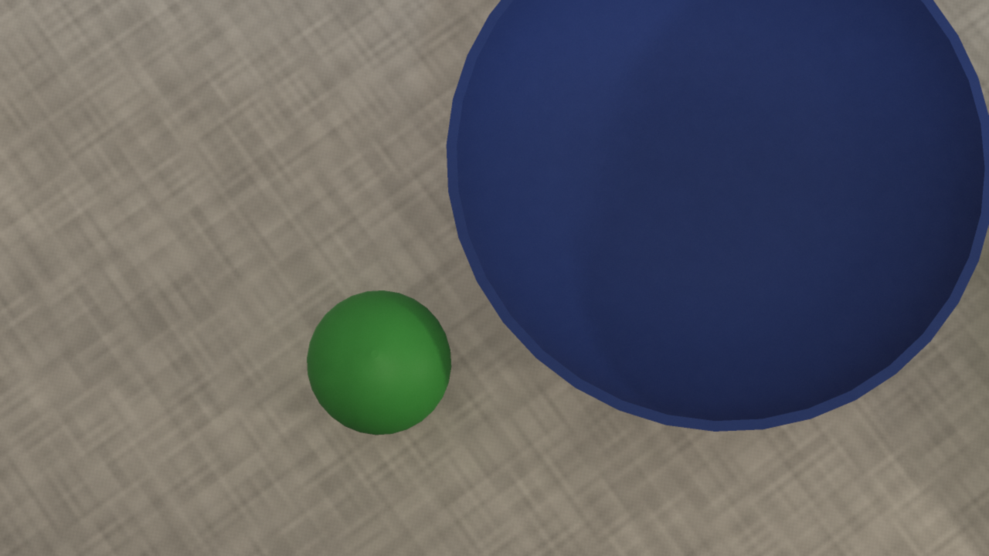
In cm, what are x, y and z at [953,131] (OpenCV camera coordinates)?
(13.7, -4.4, 50.6)

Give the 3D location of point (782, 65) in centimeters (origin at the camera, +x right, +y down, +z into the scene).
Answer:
(9.1, -6.7, 53.5)

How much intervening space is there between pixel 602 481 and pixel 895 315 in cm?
10.1

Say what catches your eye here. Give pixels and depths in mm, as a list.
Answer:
- bowl [720, 196]: 531 mm

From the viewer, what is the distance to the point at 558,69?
0.527 metres

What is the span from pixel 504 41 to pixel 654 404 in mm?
117

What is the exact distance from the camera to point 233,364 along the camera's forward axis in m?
0.525

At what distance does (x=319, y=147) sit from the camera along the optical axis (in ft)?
1.761

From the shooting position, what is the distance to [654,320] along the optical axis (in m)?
0.522

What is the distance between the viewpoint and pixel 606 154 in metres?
0.533

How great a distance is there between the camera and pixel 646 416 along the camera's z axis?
0.479 m

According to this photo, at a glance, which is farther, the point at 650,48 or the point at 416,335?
the point at 650,48

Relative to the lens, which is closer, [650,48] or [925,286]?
[925,286]

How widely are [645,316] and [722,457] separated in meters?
0.049

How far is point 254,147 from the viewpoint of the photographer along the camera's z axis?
53.7cm

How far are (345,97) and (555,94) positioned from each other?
6.7 centimetres

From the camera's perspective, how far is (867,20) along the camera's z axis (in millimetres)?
518
